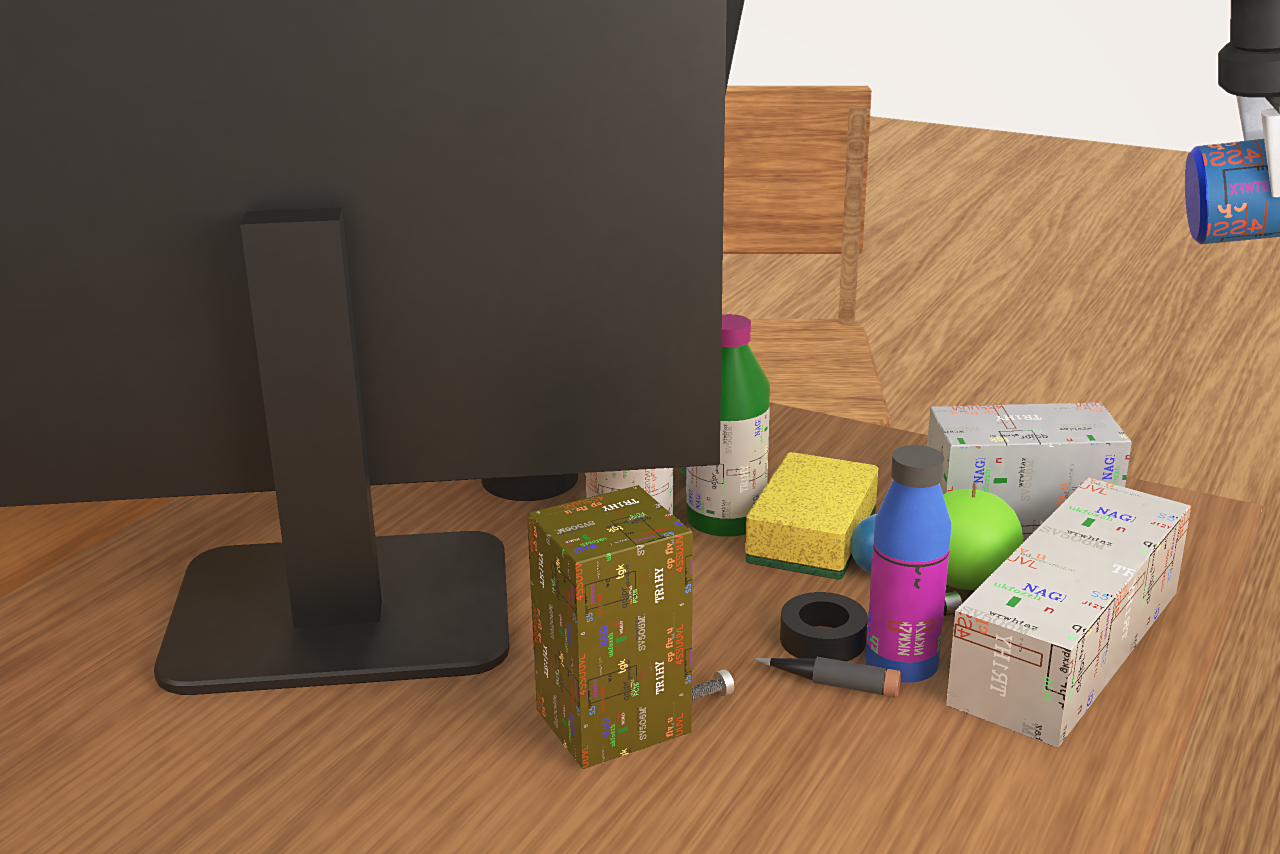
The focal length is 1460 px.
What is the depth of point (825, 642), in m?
0.910
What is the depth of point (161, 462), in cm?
91.3
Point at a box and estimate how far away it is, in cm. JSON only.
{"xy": [1066, 610], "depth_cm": 84.5}
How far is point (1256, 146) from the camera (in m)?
1.078
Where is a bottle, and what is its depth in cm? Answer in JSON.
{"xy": [909, 567], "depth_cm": 86.4}
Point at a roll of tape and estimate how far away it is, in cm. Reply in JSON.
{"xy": [826, 614], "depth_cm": 95.2}
